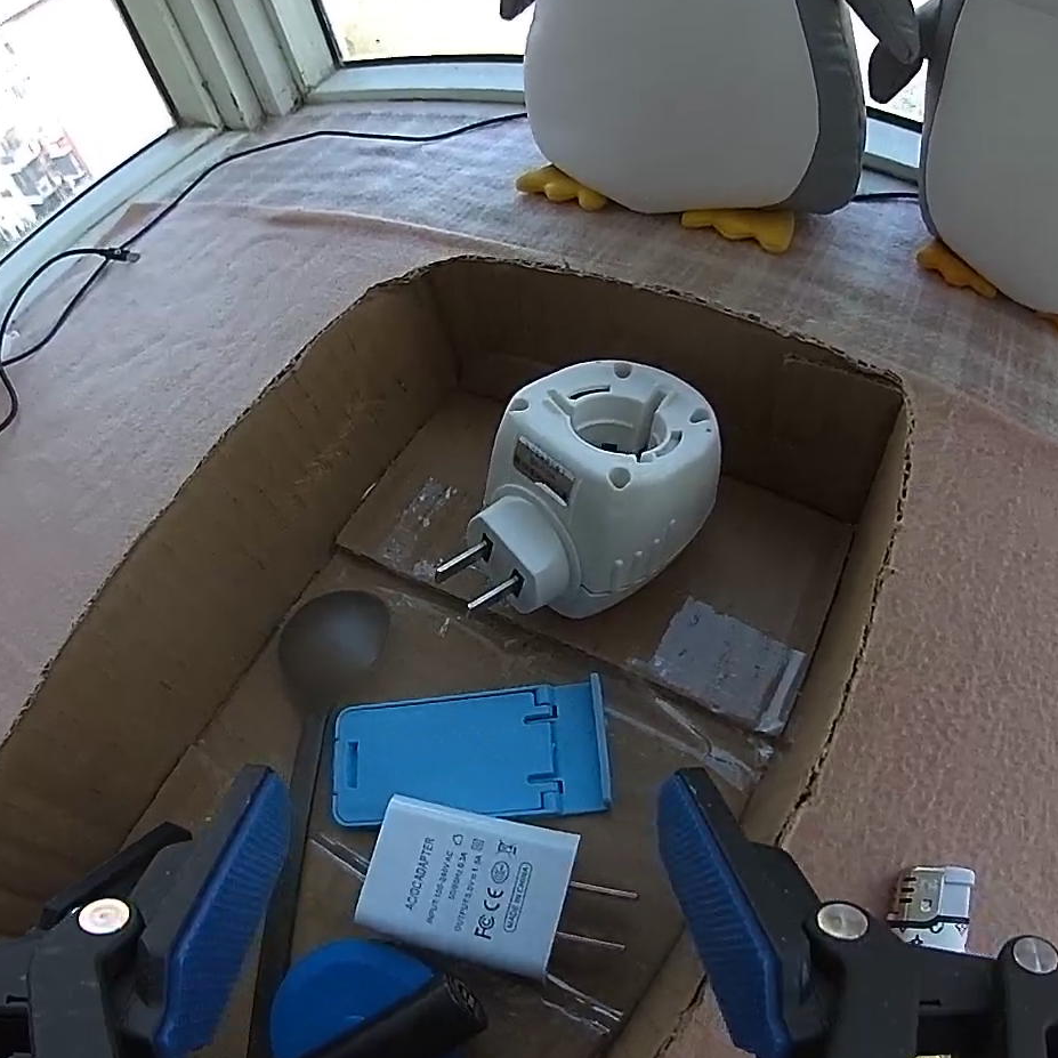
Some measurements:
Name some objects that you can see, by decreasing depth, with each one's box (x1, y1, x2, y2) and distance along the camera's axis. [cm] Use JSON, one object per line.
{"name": "white power adapter", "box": [436, 361, 721, 617], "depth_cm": 15.7}
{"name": "white travel plug adapter", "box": [355, 797, 580, 979], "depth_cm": 14.9}

